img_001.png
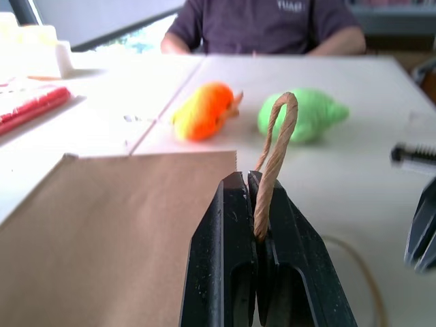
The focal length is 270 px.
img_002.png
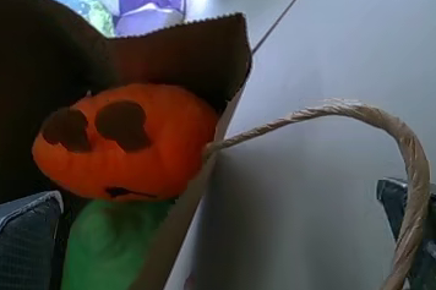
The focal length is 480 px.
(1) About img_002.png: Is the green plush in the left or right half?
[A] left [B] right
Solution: A
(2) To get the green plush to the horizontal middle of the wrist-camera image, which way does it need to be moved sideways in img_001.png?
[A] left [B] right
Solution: A
